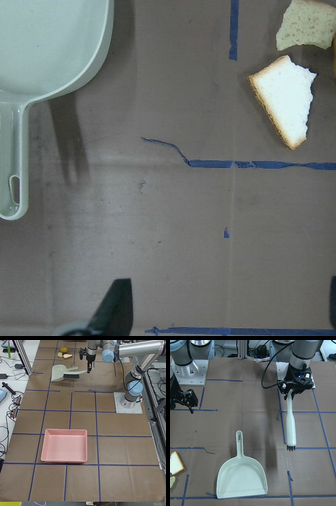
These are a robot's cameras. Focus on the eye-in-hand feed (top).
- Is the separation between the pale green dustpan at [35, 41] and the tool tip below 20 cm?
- no
